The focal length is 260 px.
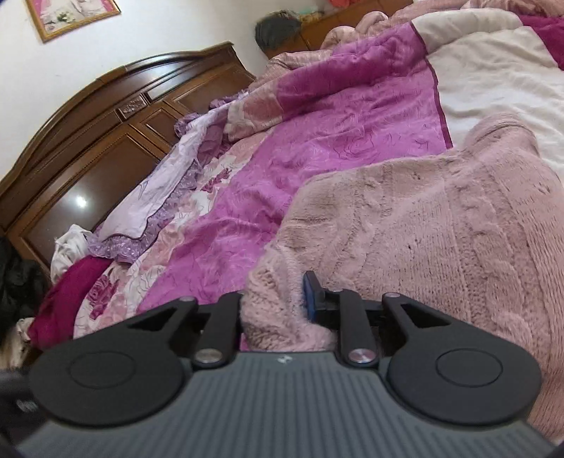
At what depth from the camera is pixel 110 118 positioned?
1011 millimetres

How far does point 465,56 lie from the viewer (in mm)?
355

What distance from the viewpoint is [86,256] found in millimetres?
564

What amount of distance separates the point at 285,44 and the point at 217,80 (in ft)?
3.155

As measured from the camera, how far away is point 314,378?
4.9cm

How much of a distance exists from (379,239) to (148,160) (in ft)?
3.766

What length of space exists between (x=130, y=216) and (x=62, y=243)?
0.967ft

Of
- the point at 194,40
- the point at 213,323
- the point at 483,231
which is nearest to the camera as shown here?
the point at 213,323

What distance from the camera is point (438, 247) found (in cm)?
11.6

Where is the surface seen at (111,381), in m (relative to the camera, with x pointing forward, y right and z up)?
(0.039, -0.038, -0.036)

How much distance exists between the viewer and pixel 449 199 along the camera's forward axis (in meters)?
0.132

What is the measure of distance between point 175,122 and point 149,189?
0.728 meters

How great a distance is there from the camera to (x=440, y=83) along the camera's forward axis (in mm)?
370

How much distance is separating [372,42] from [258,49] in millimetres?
2007

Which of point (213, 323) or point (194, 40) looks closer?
point (213, 323)

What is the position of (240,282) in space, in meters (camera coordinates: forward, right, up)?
(0.264, -0.047, -0.069)

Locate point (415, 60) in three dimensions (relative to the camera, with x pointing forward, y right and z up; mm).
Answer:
(466, 292, 353)

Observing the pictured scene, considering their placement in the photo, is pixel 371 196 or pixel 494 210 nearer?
pixel 494 210

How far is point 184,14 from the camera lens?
4.774ft

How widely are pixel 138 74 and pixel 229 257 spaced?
140.5 centimetres

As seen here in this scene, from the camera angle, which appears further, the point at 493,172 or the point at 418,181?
the point at 418,181

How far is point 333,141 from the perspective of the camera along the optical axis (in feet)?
1.332

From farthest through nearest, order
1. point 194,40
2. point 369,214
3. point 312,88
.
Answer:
1. point 194,40
2. point 312,88
3. point 369,214
